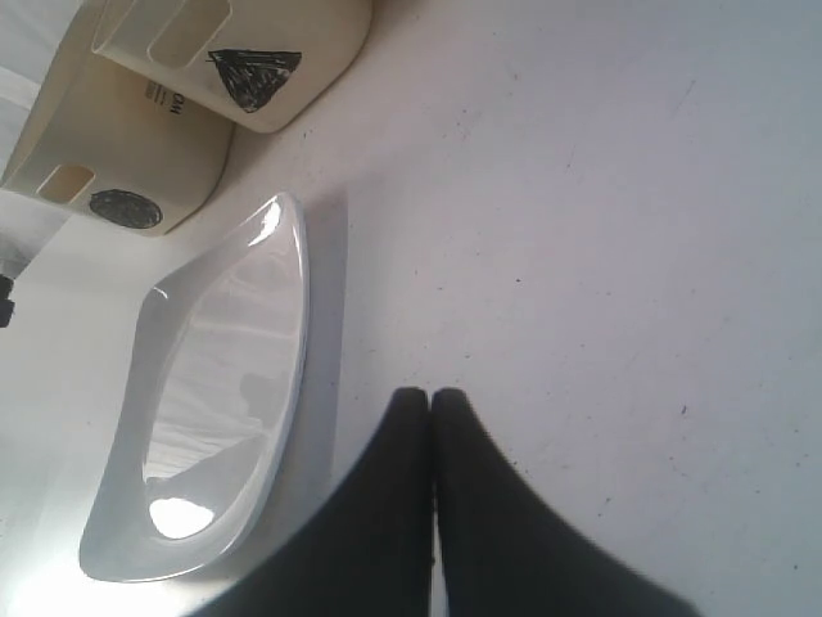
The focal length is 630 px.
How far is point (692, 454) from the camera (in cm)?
19.7
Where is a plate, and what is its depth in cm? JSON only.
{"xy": [212, 388], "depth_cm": 42.3}
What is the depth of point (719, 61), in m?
0.253
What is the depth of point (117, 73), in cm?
52.2
